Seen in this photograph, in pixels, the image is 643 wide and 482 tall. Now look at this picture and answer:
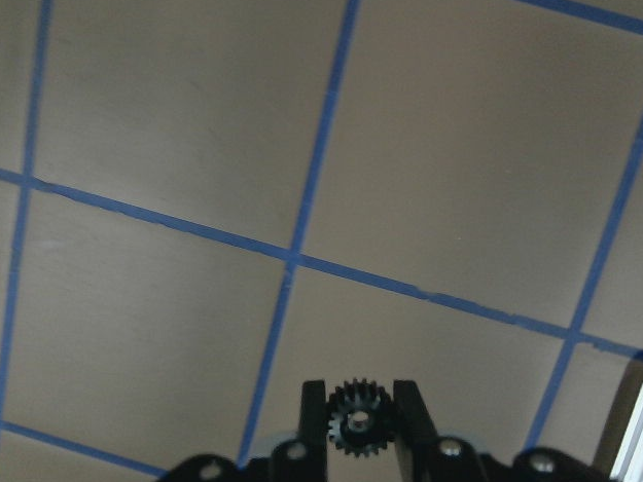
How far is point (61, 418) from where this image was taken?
1.488 ft

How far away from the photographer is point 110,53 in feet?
1.261

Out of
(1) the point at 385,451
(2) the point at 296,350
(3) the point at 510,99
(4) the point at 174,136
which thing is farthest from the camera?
(2) the point at 296,350

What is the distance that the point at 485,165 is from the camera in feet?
1.229

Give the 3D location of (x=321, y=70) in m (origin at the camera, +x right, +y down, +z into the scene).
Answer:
(0.000, -0.133, 0.372)

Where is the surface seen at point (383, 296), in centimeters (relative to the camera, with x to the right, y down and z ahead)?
(5.2, 4.7, 40.2)

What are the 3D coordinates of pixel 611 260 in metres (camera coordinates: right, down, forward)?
(0.231, 0.016, 0.379)

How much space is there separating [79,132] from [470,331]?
1.203 ft

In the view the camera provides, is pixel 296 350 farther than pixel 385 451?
Yes

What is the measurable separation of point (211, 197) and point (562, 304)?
30.2 centimetres

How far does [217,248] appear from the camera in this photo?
40.7 centimetres

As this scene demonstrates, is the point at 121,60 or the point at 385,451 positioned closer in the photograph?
the point at 385,451

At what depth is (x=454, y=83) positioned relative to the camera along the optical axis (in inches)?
14.37

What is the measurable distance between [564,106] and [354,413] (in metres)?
0.321

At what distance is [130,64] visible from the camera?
1.261 ft

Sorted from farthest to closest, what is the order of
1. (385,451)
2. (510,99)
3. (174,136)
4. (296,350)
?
(296,350), (174,136), (510,99), (385,451)

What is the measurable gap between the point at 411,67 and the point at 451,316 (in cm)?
20.3

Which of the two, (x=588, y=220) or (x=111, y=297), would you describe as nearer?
(x=588, y=220)

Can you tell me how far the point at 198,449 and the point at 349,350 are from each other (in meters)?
0.174

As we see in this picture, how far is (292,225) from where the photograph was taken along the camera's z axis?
39.8 cm

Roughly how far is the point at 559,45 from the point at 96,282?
0.423 m

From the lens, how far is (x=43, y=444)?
461 millimetres

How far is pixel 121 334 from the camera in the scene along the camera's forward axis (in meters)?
0.431
